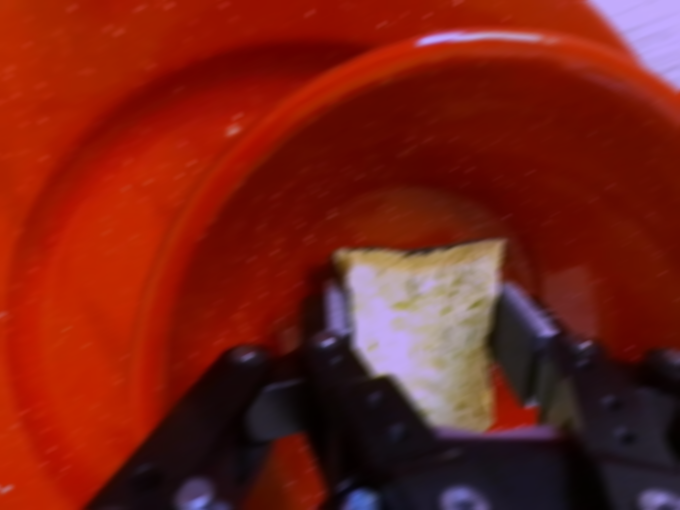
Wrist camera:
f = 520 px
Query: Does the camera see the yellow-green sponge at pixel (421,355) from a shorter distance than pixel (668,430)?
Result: No.
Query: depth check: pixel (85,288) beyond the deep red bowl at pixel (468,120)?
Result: Yes.
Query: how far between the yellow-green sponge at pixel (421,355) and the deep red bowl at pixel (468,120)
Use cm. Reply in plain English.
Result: It comes to 6.7 cm.
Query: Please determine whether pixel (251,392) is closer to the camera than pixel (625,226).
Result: Yes.
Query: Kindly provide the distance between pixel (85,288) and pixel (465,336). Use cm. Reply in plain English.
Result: 11.9 cm or so.
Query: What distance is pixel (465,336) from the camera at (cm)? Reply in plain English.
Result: Roughly 15.4 cm.
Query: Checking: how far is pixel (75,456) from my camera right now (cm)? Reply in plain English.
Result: Approximately 17.1 cm.
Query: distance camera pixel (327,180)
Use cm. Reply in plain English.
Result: The camera is 15.0 cm from pixel (327,180).
